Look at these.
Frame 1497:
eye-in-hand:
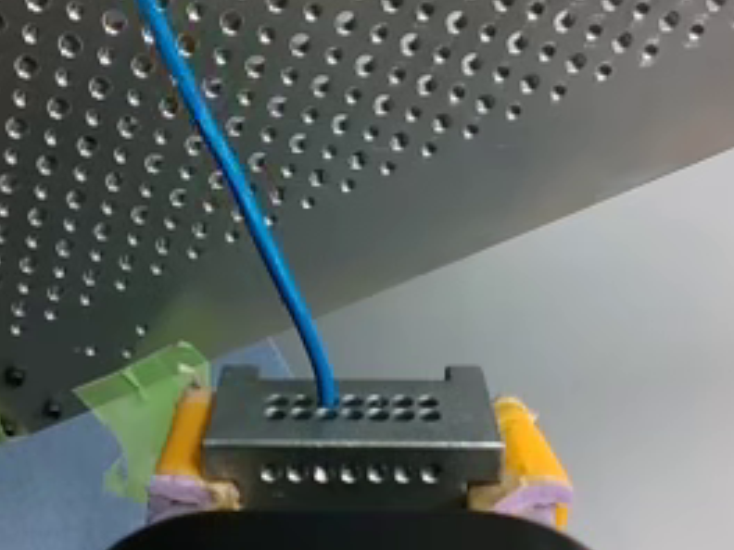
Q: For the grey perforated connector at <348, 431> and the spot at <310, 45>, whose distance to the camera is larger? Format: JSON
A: {"answer": "spot at <310, 45>"}
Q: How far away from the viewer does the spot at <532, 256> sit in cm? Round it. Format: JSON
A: {"answer_cm": 85}
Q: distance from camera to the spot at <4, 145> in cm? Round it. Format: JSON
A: {"answer_cm": 35}
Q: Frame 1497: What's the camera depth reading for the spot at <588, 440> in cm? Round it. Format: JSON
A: {"answer_cm": 79}
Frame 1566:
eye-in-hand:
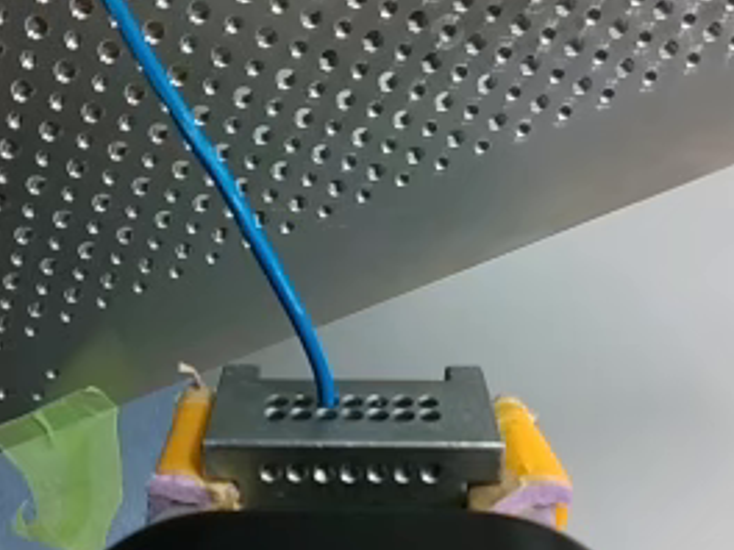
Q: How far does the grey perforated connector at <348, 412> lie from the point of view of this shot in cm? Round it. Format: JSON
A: {"answer_cm": 12}
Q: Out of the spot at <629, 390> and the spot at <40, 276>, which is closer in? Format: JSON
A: {"answer": "spot at <40, 276>"}
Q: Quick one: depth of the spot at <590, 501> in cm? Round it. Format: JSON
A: {"answer_cm": 79}
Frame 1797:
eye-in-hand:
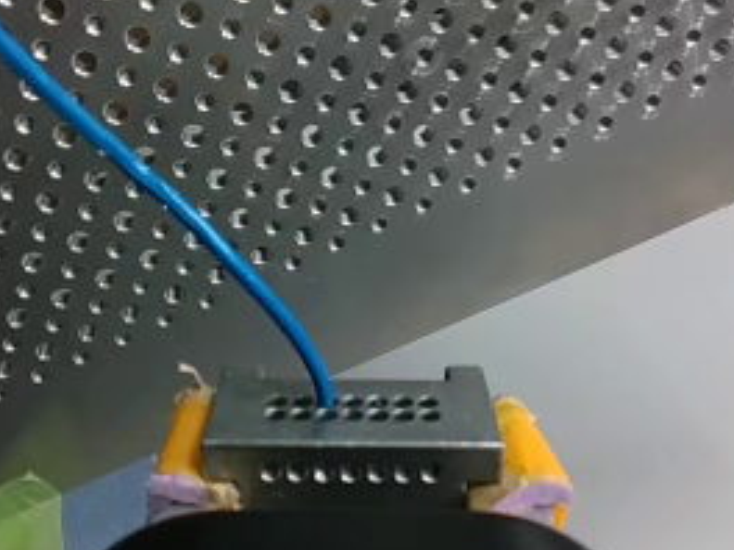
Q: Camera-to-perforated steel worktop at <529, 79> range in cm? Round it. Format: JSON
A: {"answer_cm": 33}
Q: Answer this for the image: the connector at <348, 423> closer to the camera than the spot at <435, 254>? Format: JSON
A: {"answer": true}
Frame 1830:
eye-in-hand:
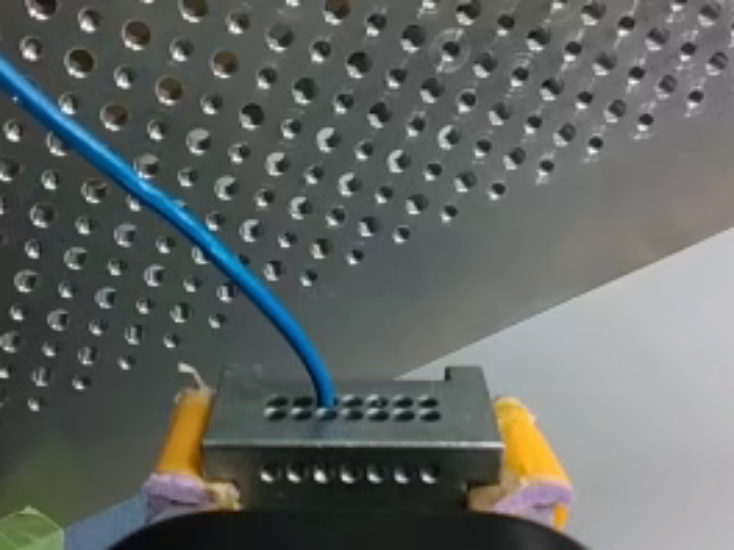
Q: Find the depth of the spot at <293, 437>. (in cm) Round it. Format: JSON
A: {"answer_cm": 11}
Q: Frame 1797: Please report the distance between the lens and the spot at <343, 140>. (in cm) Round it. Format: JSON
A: {"answer_cm": 33}
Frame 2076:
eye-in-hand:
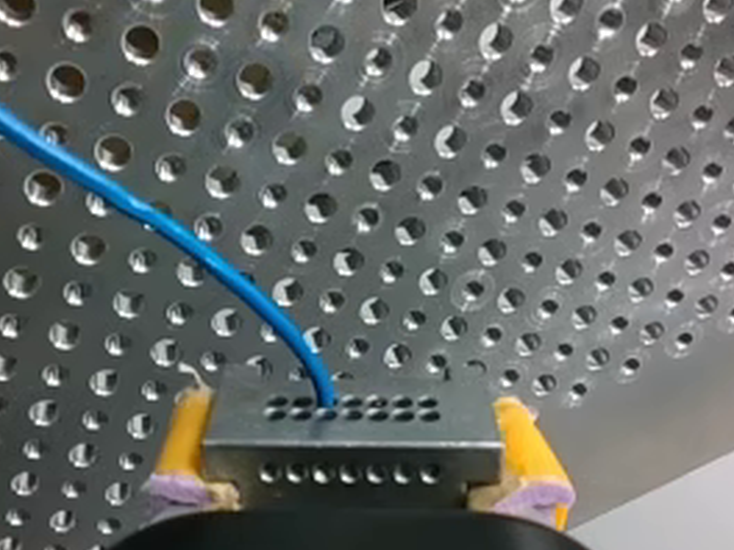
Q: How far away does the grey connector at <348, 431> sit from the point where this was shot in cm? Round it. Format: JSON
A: {"answer_cm": 11}
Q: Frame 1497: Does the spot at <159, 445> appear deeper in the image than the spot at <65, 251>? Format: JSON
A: {"answer": true}
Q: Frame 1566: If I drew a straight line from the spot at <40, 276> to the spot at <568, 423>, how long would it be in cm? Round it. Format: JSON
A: {"answer_cm": 58}
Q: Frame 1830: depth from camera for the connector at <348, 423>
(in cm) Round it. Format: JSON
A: {"answer_cm": 12}
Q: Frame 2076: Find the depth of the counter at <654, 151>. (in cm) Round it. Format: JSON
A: {"answer_cm": 25}
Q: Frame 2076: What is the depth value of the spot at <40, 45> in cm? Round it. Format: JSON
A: {"answer_cm": 19}
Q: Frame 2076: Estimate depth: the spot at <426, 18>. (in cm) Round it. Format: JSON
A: {"answer_cm": 21}
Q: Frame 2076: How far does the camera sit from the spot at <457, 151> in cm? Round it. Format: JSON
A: {"answer_cm": 24}
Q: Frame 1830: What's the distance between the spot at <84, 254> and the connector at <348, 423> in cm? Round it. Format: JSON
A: {"answer_cm": 21}
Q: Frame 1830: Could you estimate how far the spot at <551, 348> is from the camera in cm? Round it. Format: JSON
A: {"answer_cm": 38}
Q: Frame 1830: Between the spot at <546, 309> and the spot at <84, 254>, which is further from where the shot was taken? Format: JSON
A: {"answer": "spot at <546, 309>"}
